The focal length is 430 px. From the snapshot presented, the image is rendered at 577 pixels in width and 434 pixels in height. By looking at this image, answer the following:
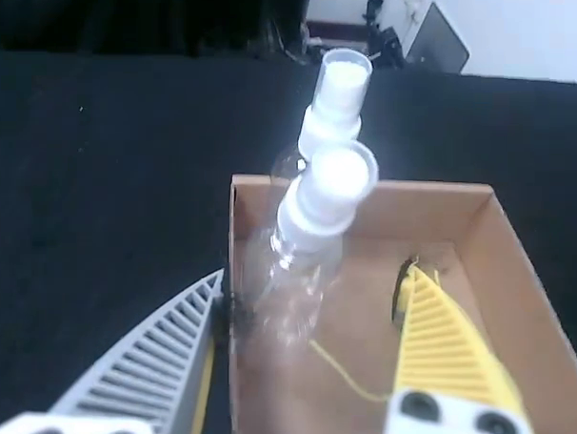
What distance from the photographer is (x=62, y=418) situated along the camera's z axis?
7.1 cm

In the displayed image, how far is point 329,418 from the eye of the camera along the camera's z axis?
0.220 metres

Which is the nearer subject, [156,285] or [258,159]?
[156,285]

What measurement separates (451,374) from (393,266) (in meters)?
0.189

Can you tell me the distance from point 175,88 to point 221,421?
249mm

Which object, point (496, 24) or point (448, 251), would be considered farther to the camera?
point (496, 24)

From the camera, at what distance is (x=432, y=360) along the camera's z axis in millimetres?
95

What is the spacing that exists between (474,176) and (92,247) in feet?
0.919

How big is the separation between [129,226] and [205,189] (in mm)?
55

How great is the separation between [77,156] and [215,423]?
0.628 feet

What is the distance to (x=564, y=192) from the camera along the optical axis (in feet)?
1.143

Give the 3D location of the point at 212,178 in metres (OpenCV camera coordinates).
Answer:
(-0.052, -0.026, 0.295)

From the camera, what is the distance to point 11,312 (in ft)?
0.730

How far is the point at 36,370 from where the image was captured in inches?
8.24

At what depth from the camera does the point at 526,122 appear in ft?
1.289

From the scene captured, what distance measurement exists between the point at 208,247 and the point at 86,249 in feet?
0.228

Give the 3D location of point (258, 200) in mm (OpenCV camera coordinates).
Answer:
(-17, -9, 238)

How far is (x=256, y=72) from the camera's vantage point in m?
0.372

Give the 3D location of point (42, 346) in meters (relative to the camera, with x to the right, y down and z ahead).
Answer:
(-0.123, 0.065, 0.216)

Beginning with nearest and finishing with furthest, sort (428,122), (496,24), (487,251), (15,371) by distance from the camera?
(15,371)
(487,251)
(428,122)
(496,24)

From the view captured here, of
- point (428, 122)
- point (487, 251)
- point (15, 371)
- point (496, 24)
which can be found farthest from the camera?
point (496, 24)

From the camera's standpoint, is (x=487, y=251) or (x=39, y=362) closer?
(x=39, y=362)

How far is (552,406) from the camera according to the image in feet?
0.683
